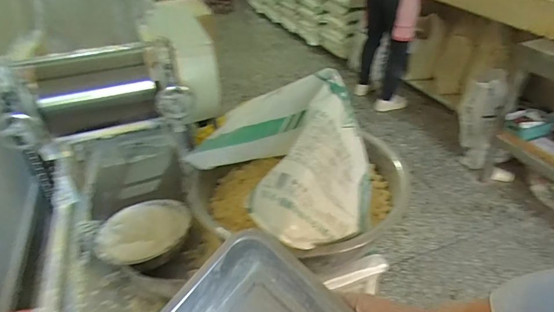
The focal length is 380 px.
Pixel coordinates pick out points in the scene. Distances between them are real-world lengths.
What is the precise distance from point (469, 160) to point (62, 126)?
6.511 ft

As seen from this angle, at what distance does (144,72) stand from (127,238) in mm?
438

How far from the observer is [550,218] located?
1.774 metres

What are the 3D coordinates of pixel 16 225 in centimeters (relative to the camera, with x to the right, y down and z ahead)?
(-99.1, 26.3, 144.4)

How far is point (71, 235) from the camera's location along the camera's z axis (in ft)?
3.586

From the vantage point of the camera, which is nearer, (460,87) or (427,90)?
(460,87)

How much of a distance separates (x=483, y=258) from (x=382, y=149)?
29.83 inches

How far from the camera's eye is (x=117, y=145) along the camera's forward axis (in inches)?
57.67

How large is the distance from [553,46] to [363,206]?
3.780 ft

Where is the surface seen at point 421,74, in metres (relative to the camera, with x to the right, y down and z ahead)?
(1.027, -0.579, 2.697)

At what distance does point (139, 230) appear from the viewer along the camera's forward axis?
1028 millimetres

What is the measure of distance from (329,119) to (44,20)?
106.7 centimetres

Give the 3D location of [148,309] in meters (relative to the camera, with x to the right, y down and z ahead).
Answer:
(-0.309, 0.367, 0.909)

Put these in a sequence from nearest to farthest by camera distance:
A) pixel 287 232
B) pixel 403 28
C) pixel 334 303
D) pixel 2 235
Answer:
pixel 334 303
pixel 287 232
pixel 2 235
pixel 403 28

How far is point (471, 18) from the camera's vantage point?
203.6 cm

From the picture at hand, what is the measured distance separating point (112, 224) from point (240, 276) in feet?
2.095

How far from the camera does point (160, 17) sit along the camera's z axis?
1.012 m

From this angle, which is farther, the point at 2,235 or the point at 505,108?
the point at 505,108

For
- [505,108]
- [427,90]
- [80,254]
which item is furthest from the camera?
[427,90]

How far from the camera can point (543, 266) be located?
1.606m

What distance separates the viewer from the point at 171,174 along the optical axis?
1.286 metres

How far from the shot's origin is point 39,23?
1.245m
